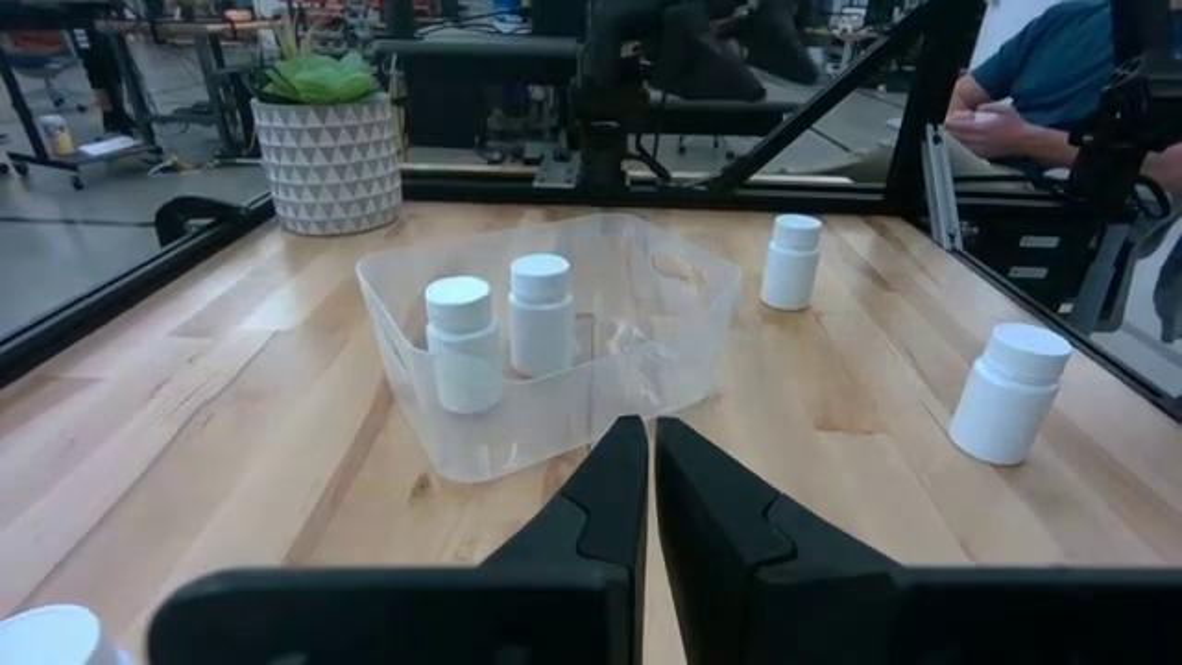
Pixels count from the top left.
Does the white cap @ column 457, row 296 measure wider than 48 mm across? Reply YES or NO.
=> NO
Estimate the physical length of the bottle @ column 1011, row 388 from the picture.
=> 78 mm
